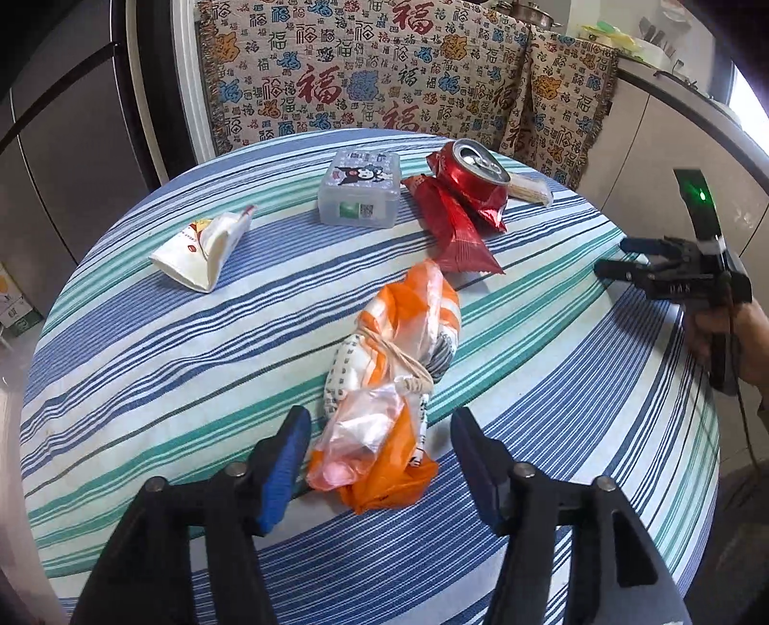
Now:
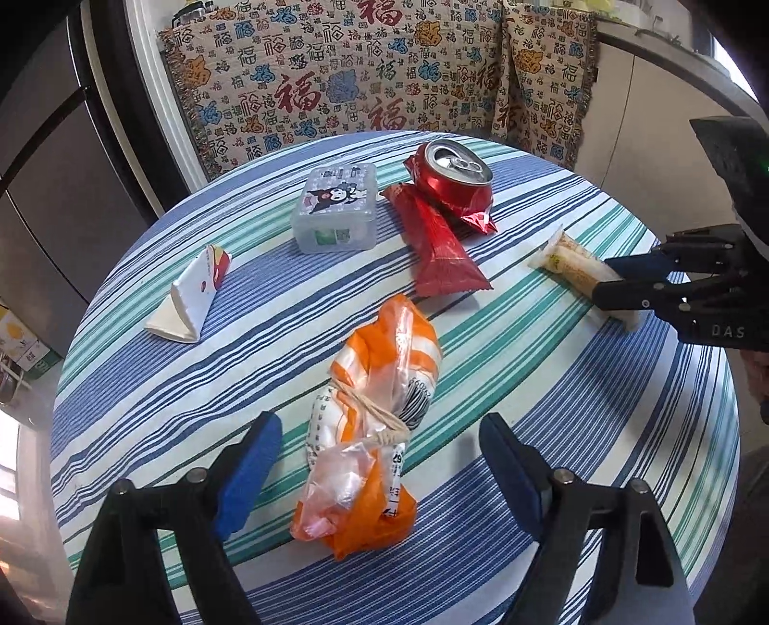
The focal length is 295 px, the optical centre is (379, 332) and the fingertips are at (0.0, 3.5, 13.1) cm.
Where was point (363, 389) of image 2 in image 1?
[389, 339]
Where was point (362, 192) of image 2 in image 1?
[388, 174]
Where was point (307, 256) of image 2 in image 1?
[326, 226]
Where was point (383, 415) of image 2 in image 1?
[411, 363]
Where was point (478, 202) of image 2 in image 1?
[496, 198]
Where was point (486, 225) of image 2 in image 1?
[499, 222]
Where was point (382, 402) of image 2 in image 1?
[410, 351]
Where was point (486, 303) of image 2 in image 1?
[496, 289]
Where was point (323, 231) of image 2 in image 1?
[348, 203]
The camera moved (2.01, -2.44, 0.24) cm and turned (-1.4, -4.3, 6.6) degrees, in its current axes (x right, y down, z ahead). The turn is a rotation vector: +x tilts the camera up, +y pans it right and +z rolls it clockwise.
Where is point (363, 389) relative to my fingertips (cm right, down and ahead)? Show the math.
Same point in image 1: (389, 339)
Lens distortion: small
Corrected for the turn = (389, 339) rotated by (1.4, 4.3, -6.6) degrees = (412, 329)
Shift in y = 329 - 389 = -60 px
Pixels from centre = 329 - 332 = -3 px
Depth = (focal length · move down - pixels from centre · move ahead) / shift = (295 · (-2.44) - (-3) · 0.24) / (-60) = (-719.8 - (-0.72)) / (-60) = -719.08 / (-60) = 12.0 cm
Right of the camera = (x - centre x) · depth / focal length = (363 - 379) · 12.0 / 295 = -0.7 cm
Down from the camera = (y - centre y) · depth / focal length = (389 - 332) · 12.0 / 295 = 2.3 cm
Offset = (right, down, depth) - fingertips = (-0.7, 2.3, 12.0) - (0.0, 3.5, 13.1) = (-0.7, -1.2, -1.1) cm
Between the fingers? maybe
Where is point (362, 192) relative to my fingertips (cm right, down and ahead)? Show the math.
Same point in image 1: (388, 174)
Lens distortion: significant, but it mostly cancels in the depth
Corrected for the turn = (388, 174) rotated by (1.4, 4.3, -6.6) degrees = (391, 163)
Shift in x = 391 - 362 = 29 px
Pixels from centre = 391 - 379 = 12 px
Depth = (focal length · move right - pixels from centre · move ahead) / shift = (295 · 2.01 - 12 · 0.24) / 29 = (592.95 - 2.88) / 29 = 590.07 / 29 = 20.3 cm
Right of the camera ≈ -1.3 cm
Down from the camera ≈ -10.5 cm
Offset = (right, down, depth) - fingertips = (-1.3, -10.5, 20.3) - (0.0, 3.5, 13.1) = (-1.3, -14.0, 7.2) cm
Between the fingers? no
